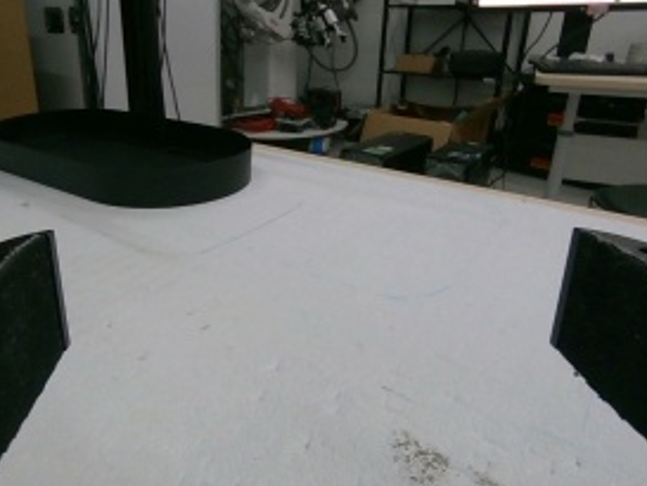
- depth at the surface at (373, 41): 3.43 m
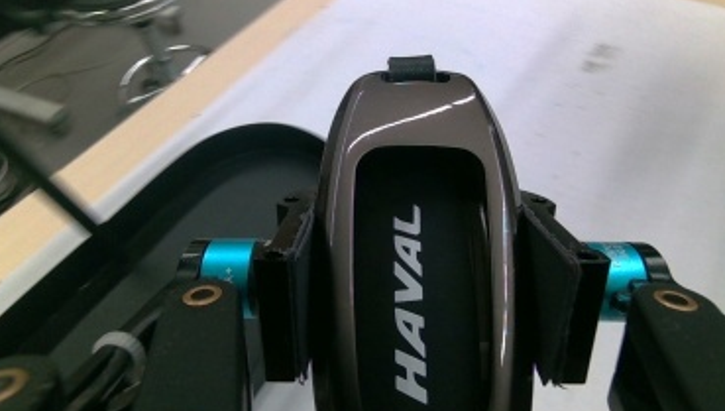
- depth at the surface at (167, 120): 0.42 m
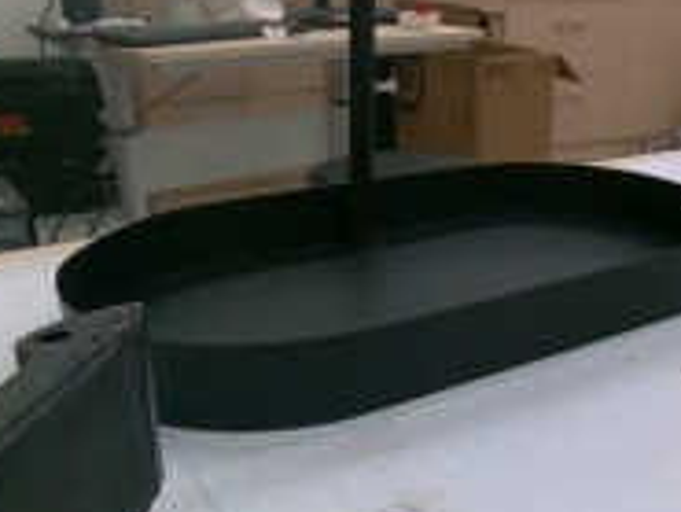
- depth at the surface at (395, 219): 0.42 m
